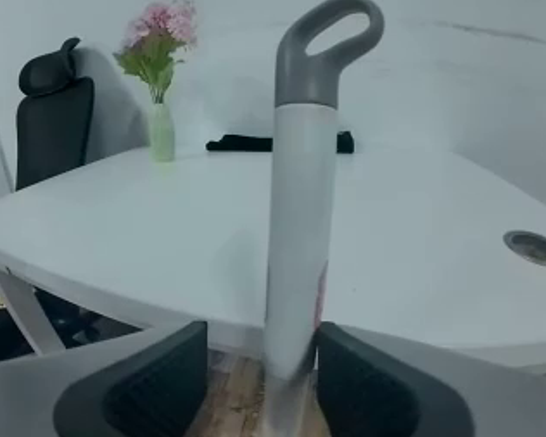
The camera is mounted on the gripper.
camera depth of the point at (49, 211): 0.31 m.
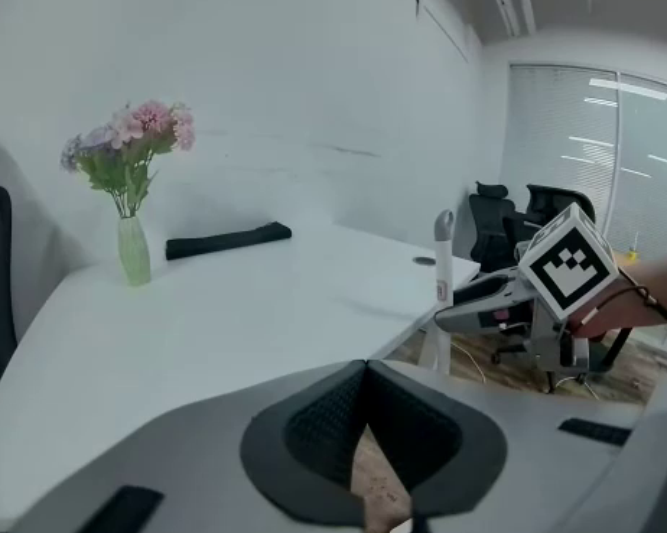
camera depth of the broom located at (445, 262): 0.24 m.
